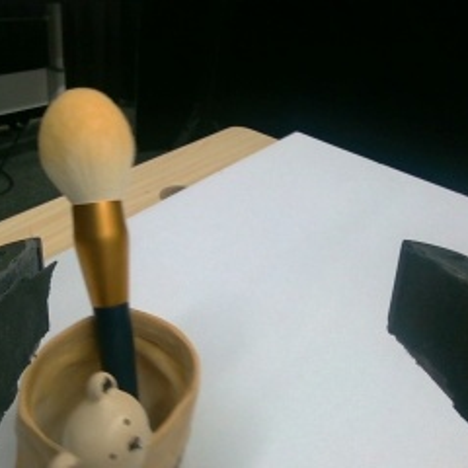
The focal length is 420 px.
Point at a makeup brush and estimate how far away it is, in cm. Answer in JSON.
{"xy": [84, 133], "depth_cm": 17.6}
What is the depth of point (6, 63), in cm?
161.0
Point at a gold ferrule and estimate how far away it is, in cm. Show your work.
Position in the image: (100, 227)
Opposite edges: (98, 203), (106, 305)
Size in the image = sqrt((106 - 98)**2 + (305 - 203)**2) = 102 px
Actual size ~ 4.5 cm
Distance = focal length * actual size / size in the image = 420 * 4.5 / 102 = 18.5 cm
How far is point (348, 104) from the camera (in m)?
1.130
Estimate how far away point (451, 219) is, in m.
0.468
